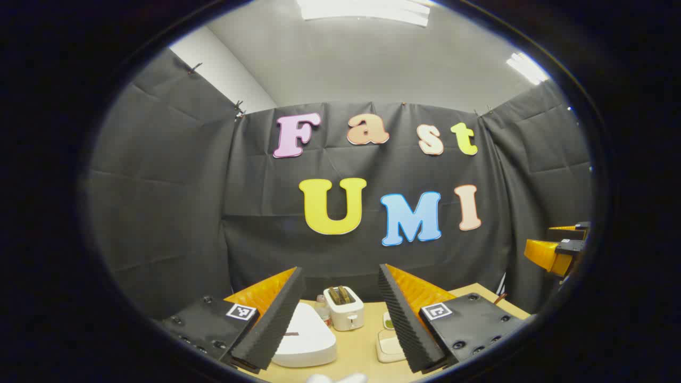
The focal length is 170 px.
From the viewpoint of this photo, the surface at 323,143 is 963mm away.
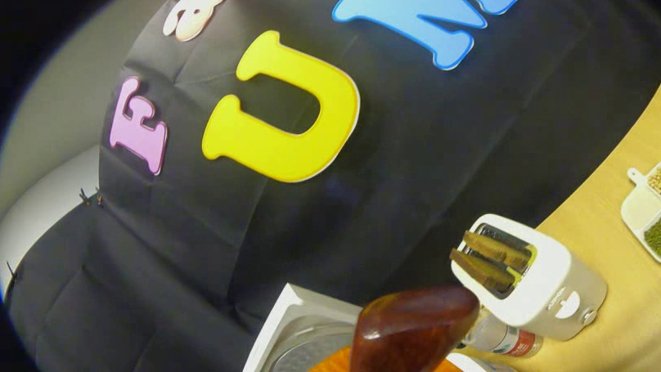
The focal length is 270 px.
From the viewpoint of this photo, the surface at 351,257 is 586mm away.
